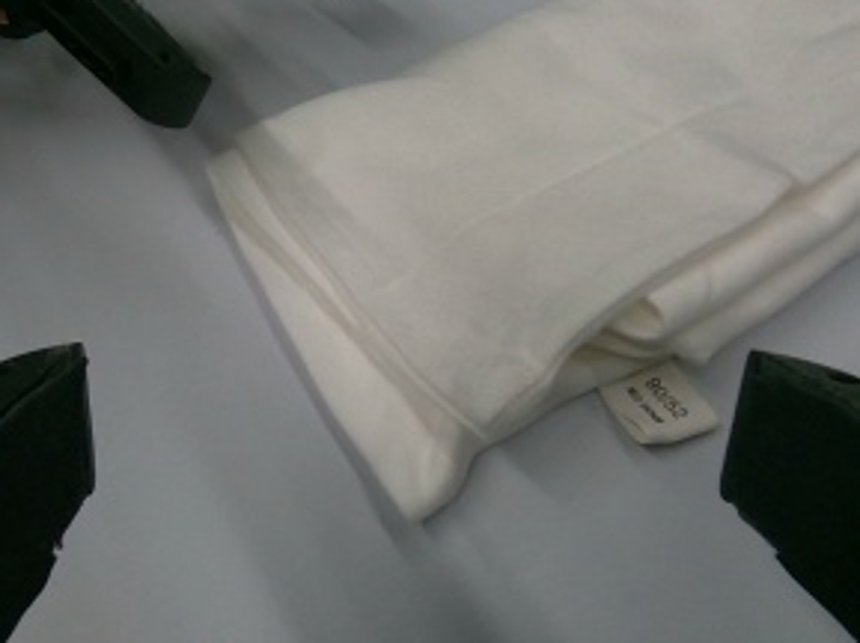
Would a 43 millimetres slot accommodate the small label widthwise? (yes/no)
yes
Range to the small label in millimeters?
163 millimetres
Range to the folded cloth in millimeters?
172 millimetres
